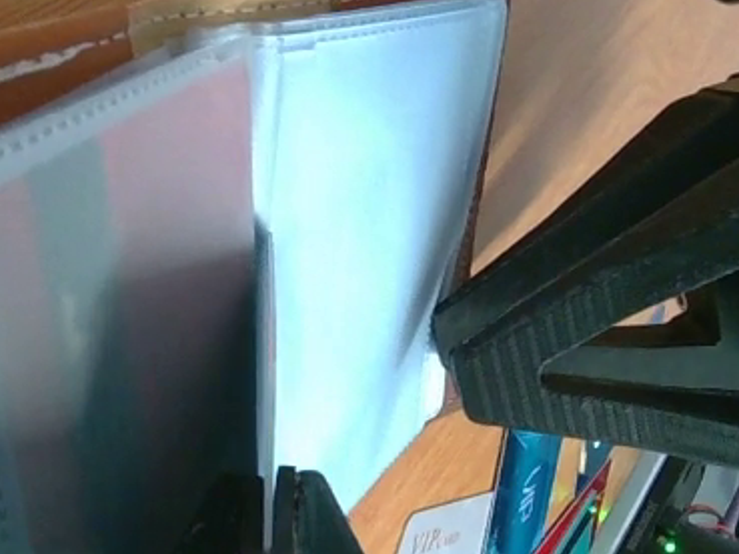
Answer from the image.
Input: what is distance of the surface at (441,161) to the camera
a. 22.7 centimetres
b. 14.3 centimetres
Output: b. 14.3 centimetres
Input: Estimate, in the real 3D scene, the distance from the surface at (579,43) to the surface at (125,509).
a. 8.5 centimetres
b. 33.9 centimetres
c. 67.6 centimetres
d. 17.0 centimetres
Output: d. 17.0 centimetres
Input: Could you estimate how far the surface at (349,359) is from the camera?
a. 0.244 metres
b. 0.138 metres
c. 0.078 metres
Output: b. 0.138 metres
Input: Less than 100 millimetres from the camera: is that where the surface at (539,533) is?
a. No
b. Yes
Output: a. No
